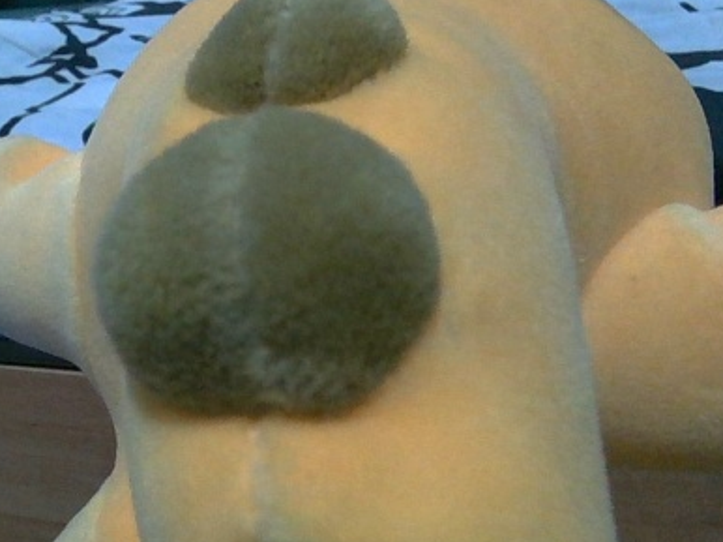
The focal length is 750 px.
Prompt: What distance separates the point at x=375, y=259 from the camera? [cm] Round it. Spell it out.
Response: six centimetres

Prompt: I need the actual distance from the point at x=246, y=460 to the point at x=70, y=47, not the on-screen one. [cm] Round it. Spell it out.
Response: sixty-six centimetres

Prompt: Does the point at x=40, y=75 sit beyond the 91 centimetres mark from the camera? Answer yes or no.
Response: no

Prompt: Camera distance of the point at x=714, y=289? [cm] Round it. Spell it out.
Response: twelve centimetres

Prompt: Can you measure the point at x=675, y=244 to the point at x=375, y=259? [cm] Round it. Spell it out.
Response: eight centimetres

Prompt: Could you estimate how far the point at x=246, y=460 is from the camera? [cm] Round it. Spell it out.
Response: six centimetres

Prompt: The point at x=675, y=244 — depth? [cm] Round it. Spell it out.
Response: twelve centimetres

